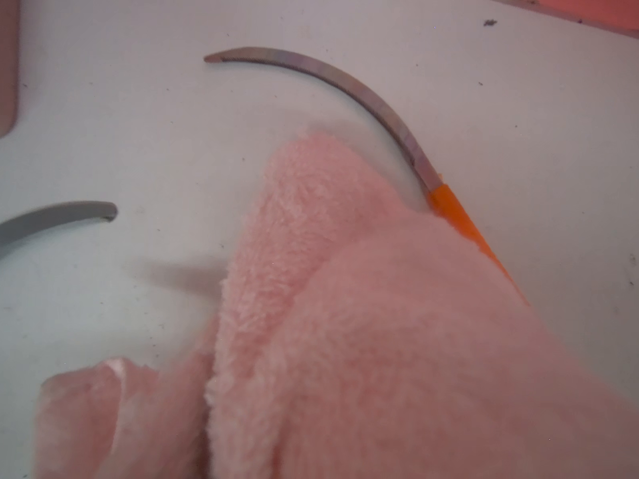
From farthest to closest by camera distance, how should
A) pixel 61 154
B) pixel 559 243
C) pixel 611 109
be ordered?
pixel 611 109
pixel 559 243
pixel 61 154

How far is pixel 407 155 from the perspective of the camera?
7.16 inches

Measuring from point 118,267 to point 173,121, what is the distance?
0.09 metres

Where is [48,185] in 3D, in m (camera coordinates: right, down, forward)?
(-0.155, -0.029, 0.140)

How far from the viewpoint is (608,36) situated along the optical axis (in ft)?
0.77

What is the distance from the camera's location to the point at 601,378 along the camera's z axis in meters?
0.17

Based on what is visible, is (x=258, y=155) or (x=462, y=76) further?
(x=462, y=76)

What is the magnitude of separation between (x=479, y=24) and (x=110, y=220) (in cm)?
28.8

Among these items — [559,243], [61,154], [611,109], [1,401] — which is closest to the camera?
[1,401]

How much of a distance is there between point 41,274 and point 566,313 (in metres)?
0.30

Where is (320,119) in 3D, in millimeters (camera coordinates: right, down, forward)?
(0, -73, 176)

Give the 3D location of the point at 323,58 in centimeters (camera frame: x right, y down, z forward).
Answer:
(0.2, -11.7, 18.6)

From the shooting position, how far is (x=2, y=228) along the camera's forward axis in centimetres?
12.9

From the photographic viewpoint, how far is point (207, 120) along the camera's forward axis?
0.16 m

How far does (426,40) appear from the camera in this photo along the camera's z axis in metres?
0.20

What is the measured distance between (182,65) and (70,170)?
0.299ft

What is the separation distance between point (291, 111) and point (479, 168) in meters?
0.13

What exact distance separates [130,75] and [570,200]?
0.30 m

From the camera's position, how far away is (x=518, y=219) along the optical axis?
18.6cm

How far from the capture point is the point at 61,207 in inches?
5.39

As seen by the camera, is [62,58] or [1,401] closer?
[1,401]

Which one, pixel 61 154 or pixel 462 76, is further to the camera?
pixel 462 76

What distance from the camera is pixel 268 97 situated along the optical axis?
17.3 cm
